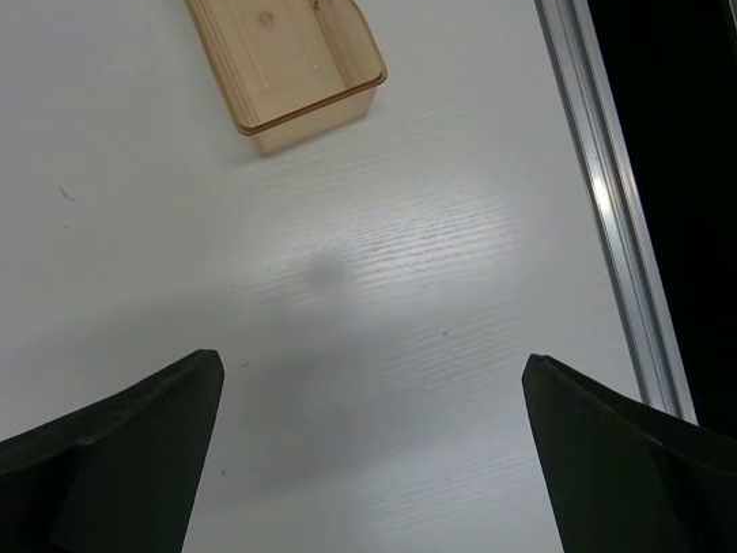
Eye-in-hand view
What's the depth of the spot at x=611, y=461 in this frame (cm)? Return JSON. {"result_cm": 9.2}
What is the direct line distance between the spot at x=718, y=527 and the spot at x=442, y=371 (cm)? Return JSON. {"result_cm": 27.3}
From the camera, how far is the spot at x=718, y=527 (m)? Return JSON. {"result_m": 0.062}
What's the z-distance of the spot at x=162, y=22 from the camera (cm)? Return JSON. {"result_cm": 32.2}
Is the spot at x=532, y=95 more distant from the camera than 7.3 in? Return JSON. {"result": true}
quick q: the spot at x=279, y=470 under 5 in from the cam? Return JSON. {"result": false}
